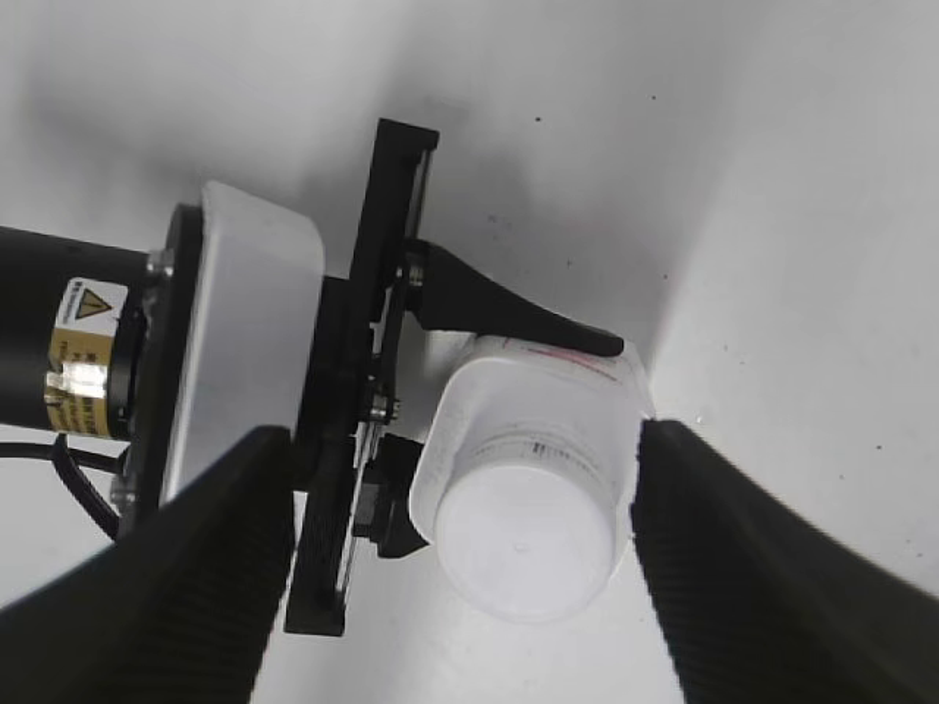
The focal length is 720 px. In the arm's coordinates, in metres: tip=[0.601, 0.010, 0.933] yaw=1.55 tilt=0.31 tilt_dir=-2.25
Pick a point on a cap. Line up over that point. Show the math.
Cap: pixel (525, 539)
Spot straight below the gripper: (519, 373)
Gap right in the picture ≈ 0.007 m
Gap up in the picture ≈ -0.026 m
Picture right, in the arm's axes = (cos(yaw), sin(yaw)) = (cos(1.55), sin(1.55)) = (0.021, 1.000)
Picture up, in the arm's axes = (-sin(yaw), cos(yaw)) = (-1.000, 0.021)
Move = gap right × picture right + gap up × picture up = 0.007 × (0.021, 1.000) + (-0.026) × (-1.000, 0.021) = (0.026, 0.006) m
Target = tip + move = (0.601, 0.010) + (0.026, 0.006) = (0.627, 0.016) m
Length of the move = √(0.026² + 0.006²) = 0.027 m
Lined up to begin with (within 0.02 m)? 0.027 ≥ 0.02, so no
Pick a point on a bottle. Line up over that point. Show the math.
Bottle: pixel (550, 404)
Spot straight below the gripper: (519, 373)
Gap right in the picture ≈ 0.008 m
Gap up in the picture ≈ -0.006 m
Picture right, in the arm's axes = (cos(yaw), sin(yaw)) = (cos(1.55), sin(1.55)) = (0.021, 1.000)
Picture up, in the arm's axes = (-sin(yaw), cos(yaw)) = (-1.000, 0.021)
Move = gap right × picture right + gap up × picture up = 0.008 × (0.021, 1.000) + (-0.006) × (-1.000, 0.021) = (0.006, 0.008) m
Target = tip + move = (0.601, 0.010) + (0.006, 0.008) = (0.607, 0.018) m
Length of the move = √(0.006² + 0.008²) = 0.010 m
Lined up to begin with (within 0.02 m)? 0.010 < 0.02, so yes
